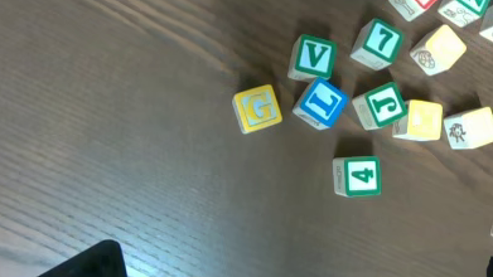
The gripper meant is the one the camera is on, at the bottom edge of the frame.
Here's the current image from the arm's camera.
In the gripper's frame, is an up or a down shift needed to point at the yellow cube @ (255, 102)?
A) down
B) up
A
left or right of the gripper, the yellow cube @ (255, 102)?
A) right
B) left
B
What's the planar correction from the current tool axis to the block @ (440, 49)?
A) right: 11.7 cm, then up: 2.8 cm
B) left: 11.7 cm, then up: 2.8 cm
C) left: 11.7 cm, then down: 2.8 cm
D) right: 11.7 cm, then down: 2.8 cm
D
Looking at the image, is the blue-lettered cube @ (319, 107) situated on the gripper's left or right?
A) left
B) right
B
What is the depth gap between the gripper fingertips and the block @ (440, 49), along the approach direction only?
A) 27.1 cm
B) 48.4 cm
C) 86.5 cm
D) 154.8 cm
A
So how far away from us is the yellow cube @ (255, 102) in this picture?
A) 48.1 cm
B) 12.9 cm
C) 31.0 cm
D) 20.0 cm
C
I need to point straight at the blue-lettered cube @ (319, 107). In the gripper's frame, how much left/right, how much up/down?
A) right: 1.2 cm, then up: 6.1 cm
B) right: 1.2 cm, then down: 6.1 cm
B
